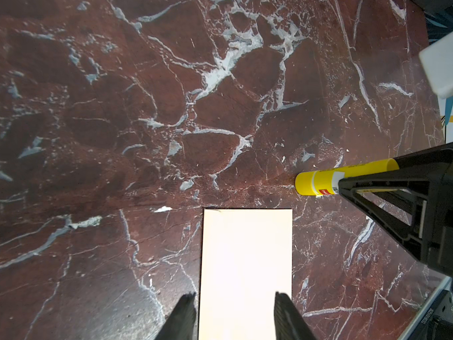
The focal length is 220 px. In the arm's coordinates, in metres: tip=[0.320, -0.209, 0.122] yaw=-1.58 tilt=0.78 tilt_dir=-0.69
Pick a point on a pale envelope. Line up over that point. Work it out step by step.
Pale envelope: at (246, 271)
Spot straight below the gripper: (166, 254)
Gap right in the image ≈ 0.079 m
Gap up in the image ≈ -0.024 m
Image right, in the arm's axes = (cos(yaw), sin(yaw)) = (cos(-1.58), sin(-1.58)) = (-0.009, -1.000)
Image up, in the arm's axes = (-sin(yaw), cos(yaw)) = (1.000, -0.009)
Move = gap right * image right + gap up * image up = 0.079 * (-0.009, -1.000) + (-0.024) * (1.000, -0.009) = (-0.025, -0.079) m
Goal = tip + move = (0.320, -0.209) + (-0.025, -0.079) = (0.295, -0.288) m
Length of the move = sqrt((-0.025)^2 + (-0.079)^2) = 0.083 m
Lined up already (within 0.02 m)? 0.083 >= 0.02, so no
